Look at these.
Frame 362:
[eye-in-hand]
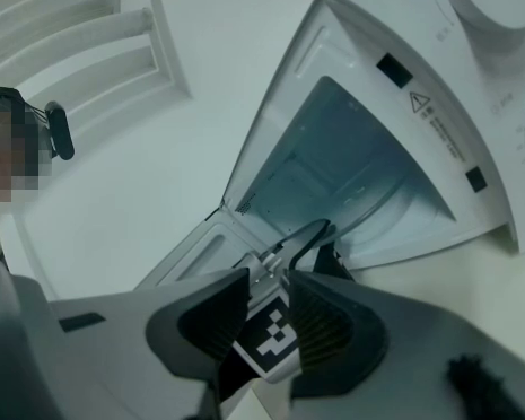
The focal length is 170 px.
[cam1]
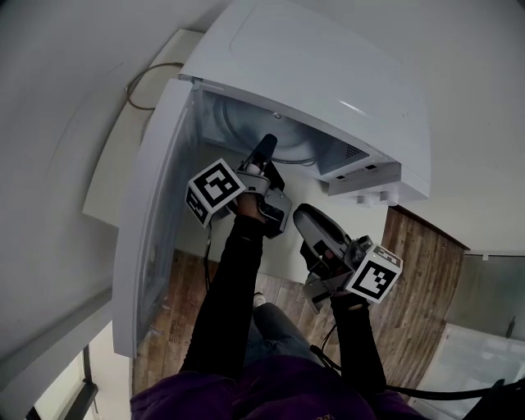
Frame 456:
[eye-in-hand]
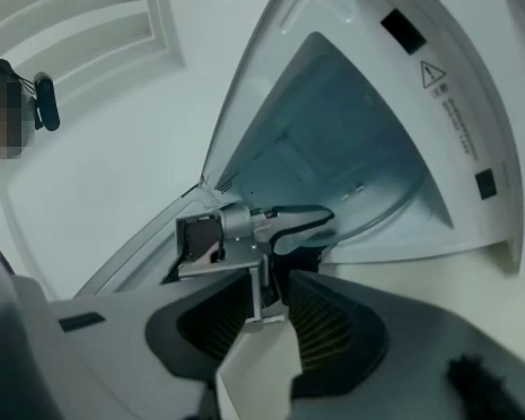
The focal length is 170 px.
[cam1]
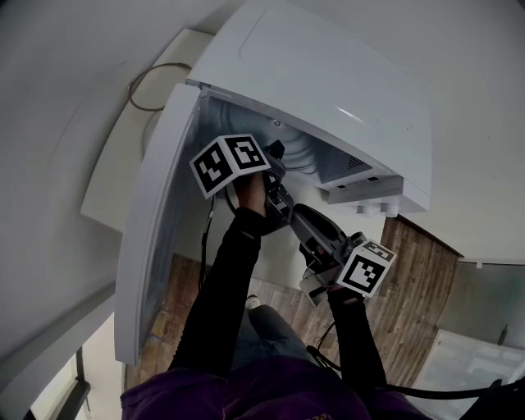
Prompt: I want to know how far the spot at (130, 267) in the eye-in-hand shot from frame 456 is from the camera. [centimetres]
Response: I'd say 21.9 centimetres.

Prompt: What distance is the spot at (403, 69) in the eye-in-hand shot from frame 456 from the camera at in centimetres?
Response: Estimated at 5.1 centimetres.

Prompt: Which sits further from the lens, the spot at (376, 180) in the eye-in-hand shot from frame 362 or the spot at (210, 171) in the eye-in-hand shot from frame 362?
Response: The spot at (210, 171) in the eye-in-hand shot from frame 362 is farther.

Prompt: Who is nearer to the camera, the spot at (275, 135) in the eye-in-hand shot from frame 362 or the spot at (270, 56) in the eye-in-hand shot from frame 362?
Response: Pretty sure it's the spot at (275, 135) in the eye-in-hand shot from frame 362.

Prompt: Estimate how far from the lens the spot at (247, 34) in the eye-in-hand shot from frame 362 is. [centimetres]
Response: Maybe 34.2 centimetres.

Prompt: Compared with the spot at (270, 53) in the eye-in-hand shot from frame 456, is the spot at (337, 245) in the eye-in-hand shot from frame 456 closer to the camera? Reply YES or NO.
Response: NO

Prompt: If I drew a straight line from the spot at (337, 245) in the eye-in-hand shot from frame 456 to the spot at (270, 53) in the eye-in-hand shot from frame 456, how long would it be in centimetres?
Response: I get 21.6 centimetres.

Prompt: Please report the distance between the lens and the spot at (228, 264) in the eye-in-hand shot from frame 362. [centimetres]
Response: About 30.4 centimetres from the camera.

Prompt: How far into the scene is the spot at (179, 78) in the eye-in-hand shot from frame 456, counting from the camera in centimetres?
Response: Approximately 57.4 centimetres.

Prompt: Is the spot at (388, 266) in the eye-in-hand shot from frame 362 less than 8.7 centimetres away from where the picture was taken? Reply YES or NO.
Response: NO

